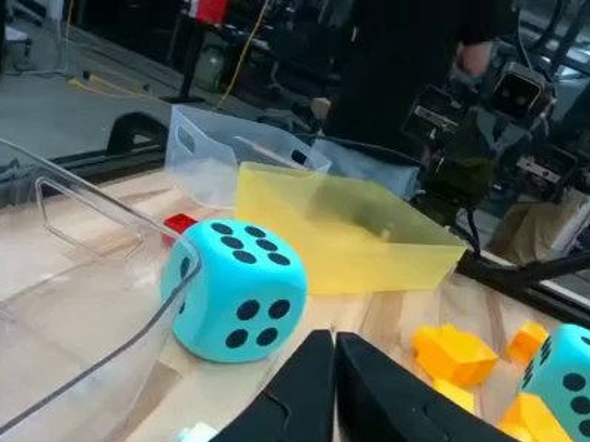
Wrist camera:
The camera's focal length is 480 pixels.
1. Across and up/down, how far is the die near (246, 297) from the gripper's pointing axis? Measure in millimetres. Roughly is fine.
left: 42 mm; down: 69 mm
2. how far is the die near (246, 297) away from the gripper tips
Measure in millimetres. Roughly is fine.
approx 212 mm
